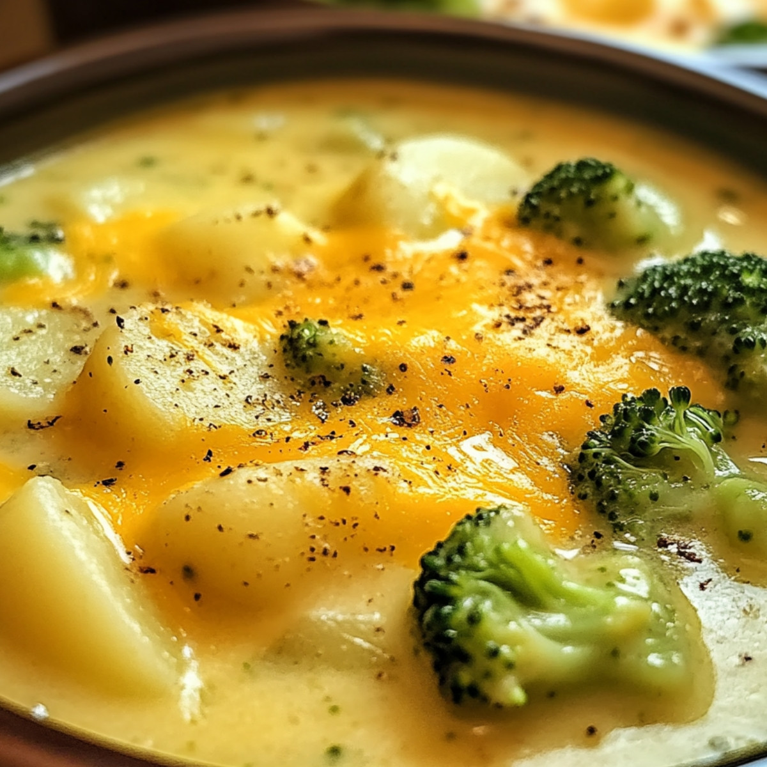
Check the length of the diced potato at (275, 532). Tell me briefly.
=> Estimated 39 mm.
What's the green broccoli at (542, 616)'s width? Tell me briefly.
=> About 24 mm.
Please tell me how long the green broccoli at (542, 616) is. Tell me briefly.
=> I'd put the green broccoli at (542, 616) at 39 mm.
